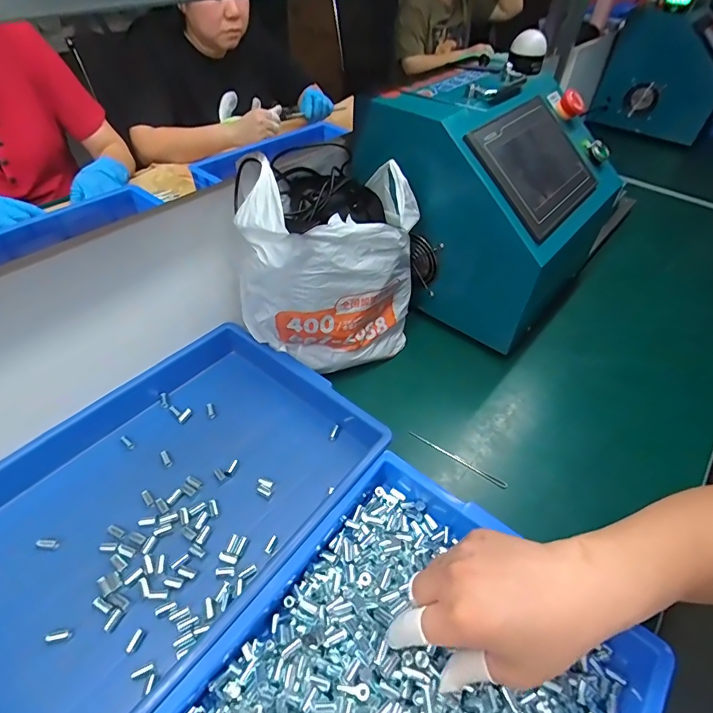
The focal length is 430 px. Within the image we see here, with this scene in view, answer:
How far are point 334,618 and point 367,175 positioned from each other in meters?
0.524

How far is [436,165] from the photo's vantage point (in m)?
0.505

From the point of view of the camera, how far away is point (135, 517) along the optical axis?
42.4cm

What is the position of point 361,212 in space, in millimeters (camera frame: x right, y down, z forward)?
(6, -196, 579)

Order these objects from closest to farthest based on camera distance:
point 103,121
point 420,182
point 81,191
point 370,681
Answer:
point 370,681, point 420,182, point 81,191, point 103,121

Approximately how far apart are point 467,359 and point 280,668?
1.432ft

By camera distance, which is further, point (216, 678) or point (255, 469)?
point (255, 469)

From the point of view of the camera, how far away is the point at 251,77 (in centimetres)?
117.7

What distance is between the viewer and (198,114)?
3.746 feet

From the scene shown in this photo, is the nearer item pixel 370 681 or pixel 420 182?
pixel 370 681

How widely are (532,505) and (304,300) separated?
33.8cm

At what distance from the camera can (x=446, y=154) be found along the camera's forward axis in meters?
0.490

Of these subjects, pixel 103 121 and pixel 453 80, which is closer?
pixel 453 80

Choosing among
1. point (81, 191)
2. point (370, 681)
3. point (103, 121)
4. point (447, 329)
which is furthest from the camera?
point (103, 121)

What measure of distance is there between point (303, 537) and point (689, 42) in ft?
4.192

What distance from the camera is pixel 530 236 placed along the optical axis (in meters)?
0.491

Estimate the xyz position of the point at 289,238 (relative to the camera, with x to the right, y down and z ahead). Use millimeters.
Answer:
(-68, -120, 433)

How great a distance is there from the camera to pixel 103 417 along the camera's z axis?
511mm

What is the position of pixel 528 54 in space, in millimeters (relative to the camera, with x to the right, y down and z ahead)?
(235, -413, 582)

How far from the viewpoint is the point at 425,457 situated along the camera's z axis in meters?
0.505

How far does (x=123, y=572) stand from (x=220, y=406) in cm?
19.9

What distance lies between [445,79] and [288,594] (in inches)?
25.82

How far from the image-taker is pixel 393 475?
0.462 metres
